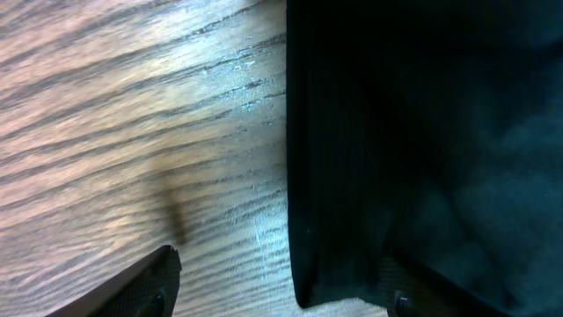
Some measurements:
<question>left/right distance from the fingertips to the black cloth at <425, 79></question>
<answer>4.0cm to the right</answer>
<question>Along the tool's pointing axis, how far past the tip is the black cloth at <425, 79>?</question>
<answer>Around 0.7cm</answer>
